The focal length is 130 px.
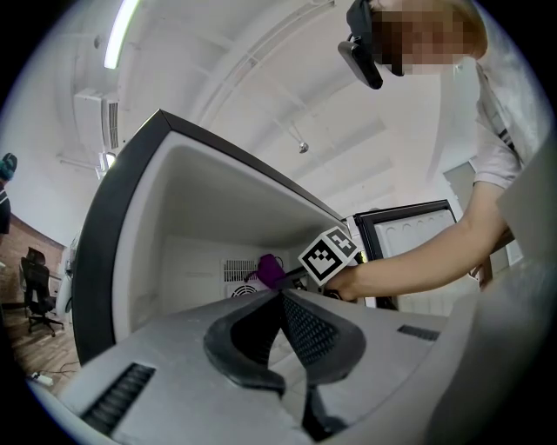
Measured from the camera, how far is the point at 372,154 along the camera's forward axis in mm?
2752

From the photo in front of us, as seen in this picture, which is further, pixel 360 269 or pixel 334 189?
pixel 334 189

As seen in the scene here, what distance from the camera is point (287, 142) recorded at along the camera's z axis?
253.6cm

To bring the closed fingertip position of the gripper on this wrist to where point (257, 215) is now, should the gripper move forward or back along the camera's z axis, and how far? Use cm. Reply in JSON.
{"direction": "forward", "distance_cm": 8.6}

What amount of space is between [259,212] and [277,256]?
0.24 meters

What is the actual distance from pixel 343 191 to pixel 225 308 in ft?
14.75

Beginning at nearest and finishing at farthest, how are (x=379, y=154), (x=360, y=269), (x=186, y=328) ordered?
1. (x=186, y=328)
2. (x=360, y=269)
3. (x=379, y=154)

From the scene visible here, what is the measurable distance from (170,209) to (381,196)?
5445 millimetres

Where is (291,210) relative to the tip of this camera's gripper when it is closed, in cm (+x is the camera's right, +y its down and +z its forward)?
(1.2, -7.0, 8.9)

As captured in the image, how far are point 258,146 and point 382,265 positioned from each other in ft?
9.84

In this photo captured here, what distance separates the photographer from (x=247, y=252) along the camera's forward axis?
12.80 inches

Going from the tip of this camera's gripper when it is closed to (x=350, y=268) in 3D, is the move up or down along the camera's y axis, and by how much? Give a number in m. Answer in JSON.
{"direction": "down", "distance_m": 0.027}

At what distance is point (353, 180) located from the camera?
11.587 ft

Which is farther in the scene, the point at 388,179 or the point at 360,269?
the point at 388,179

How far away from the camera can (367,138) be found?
2.41 metres

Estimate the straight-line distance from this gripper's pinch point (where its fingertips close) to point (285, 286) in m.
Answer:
0.19

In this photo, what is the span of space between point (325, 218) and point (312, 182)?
358.6 centimetres

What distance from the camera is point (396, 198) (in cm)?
373.6

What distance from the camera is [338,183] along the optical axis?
11.916 ft

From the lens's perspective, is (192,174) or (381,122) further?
(381,122)

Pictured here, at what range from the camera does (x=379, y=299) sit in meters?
0.23

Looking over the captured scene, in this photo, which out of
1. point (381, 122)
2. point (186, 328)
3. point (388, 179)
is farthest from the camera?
point (388, 179)

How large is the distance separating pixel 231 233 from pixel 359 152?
12.089ft

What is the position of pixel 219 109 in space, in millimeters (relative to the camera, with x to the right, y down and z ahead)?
(-1036, -1972, 1754)

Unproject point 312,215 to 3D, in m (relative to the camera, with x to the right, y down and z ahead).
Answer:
(0.059, -0.010, 0.225)

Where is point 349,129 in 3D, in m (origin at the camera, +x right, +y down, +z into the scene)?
(1.500, -1.988, 2.266)

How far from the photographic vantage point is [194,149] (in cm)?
8.6
